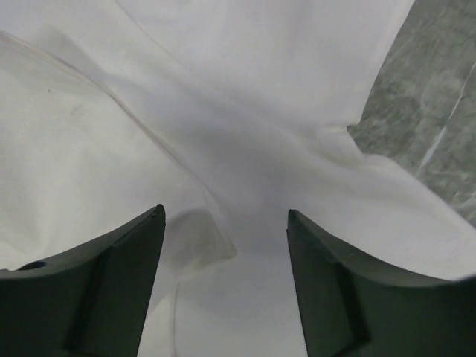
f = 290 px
In order to align with the white cloth at (248, 88), should the arm translate left or right?
1: left
2: right
Answer:
2
The white cloth at (248, 88) — how far ahead of the fingertips along the approach axis?
1: 7.4 cm
2: 3.4 cm
Answer:
1
